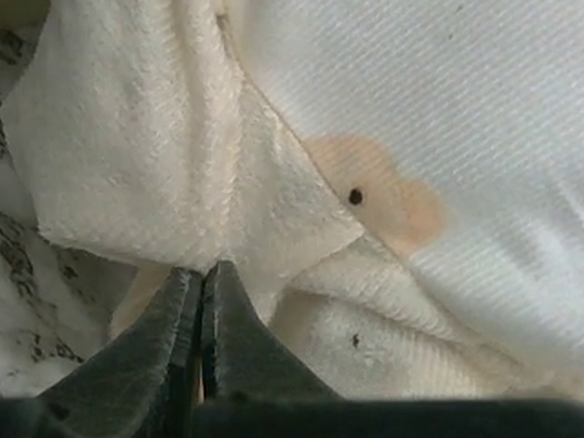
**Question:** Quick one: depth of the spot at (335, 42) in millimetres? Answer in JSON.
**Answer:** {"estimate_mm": 141}

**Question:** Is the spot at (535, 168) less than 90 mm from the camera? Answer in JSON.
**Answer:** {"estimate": false}

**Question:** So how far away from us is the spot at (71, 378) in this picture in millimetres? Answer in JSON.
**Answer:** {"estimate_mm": 87}

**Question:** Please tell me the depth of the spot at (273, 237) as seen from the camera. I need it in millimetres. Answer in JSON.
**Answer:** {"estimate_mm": 144}

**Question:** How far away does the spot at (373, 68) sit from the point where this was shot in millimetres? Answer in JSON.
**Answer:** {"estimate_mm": 141}

